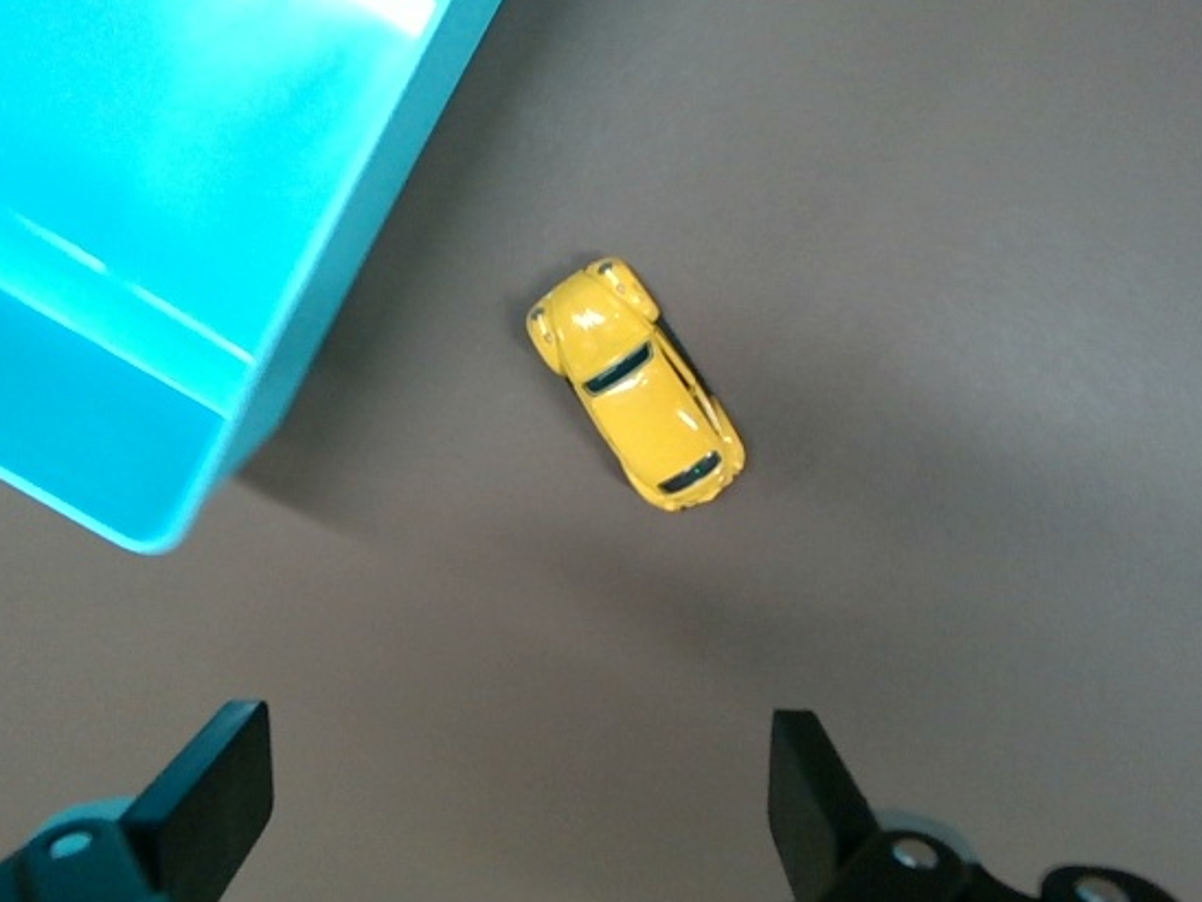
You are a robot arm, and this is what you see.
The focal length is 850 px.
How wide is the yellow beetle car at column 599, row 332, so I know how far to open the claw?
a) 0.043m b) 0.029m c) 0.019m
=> a
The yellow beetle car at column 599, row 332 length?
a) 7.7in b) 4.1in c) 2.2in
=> b
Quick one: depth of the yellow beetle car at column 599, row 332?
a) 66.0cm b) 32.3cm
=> b
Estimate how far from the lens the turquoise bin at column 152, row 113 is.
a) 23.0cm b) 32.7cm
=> b
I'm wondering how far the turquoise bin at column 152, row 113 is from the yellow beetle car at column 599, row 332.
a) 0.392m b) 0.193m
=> b
